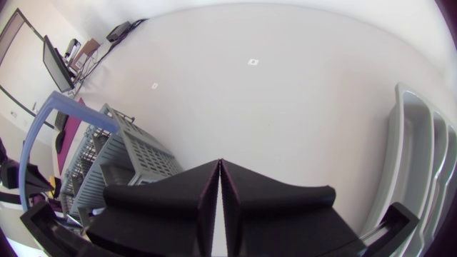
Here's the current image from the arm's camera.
distance the spot at pixel column 309, row 182 and the basket @ column 117, row 154 271 millimeters
From this vantage point, how far off is the spot at pixel column 309, row 182? 173 millimeters
In this image, is the basket @ column 117, row 154 over 90 millimeters away from the camera? True or false? true
How far is the spot at pixel column 178, row 138 from me, looking through this camera? 271 millimeters
